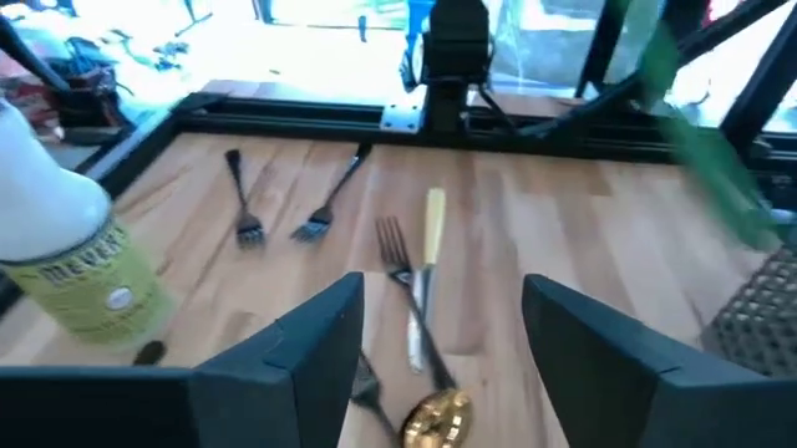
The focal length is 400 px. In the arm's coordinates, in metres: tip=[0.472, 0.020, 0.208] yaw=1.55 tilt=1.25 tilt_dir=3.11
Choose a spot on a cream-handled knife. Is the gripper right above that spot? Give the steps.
Cream-handled knife: at (436, 198)
Going straight down, the gripper lands: below the image
Error right in the image ≈ 0.032 m
Error up in the image ≈ 0.312 m
Image right, in the arm's axes = (cos(yaw), sin(yaw)) = (cos(1.55), sin(1.55)) = (0.021, 1.000)
Image up, in the arm's axes = (-sin(yaw), cos(yaw)) = (-1.000, 0.021)
Move = error right · image right + error up · image up = 0.032 · (0.021, 1.000) + 0.312 · (-1.000, 0.021) = (-0.311, 0.039) m
Goal = tip + move = (0.472, 0.020) + (-0.311, 0.039) = (0.161, 0.059) m
Distance to move = √((-0.311)² + 0.039²) = 0.313 m
Lined up (within 0.02 m)? 0.313 ≥ 0.02, so no
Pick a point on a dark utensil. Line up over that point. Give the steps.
Dark utensil: at (366, 387)
Going straight down, the gripper lands: below the image
Error right in the image ≈ -0.035 m
Error up in the image ≈ 0.090 m
Image right, in the arm's axes = (cos(yaw), sin(yaw)) = (cos(1.55), sin(1.55)) = (0.021, 1.000)
Image up, in the arm's axes = (-sin(yaw), cos(yaw)) = (-1.000, 0.021)
Move = error right · image right + error up · image up = -0.035 · (0.021, 1.000) + 0.090 · (-1.000, 0.021) = (-0.091, -0.033) m
Goal = tip + move = (0.472, 0.020) + (-0.091, -0.033) = (0.381, -0.013) m
Distance to move = √((-0.091)² + (-0.033)²) = 0.097 m
Lined up to begin with (within 0.02 m)? 0.097 ≥ 0.02, so no
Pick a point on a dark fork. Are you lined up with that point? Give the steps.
Dark fork: at (394, 255)
Going straight down, the gripper lands: below the image
Error right in the image ≈ -0.016 m
Error up in the image ≈ 0.227 m
Image right, in the arm's axes = (cos(yaw), sin(yaw)) = (cos(1.55), sin(1.55)) = (0.021, 1.000)
Image up, in the arm's axes = (-sin(yaw), cos(yaw)) = (-1.000, 0.021)
Move = error right · image right + error up · image up = -0.016 · (0.021, 1.000) + 0.227 · (-1.000, 0.021) = (-0.227, -0.011) m
Goal = tip + move = (0.472, 0.020) + (-0.227, -0.011) = (0.245, 0.009) m
Distance to move = √((-0.227)² + (-0.011)²) = 0.227 m
Lined up (within 0.02 m)? 0.227 ≥ 0.02, so no
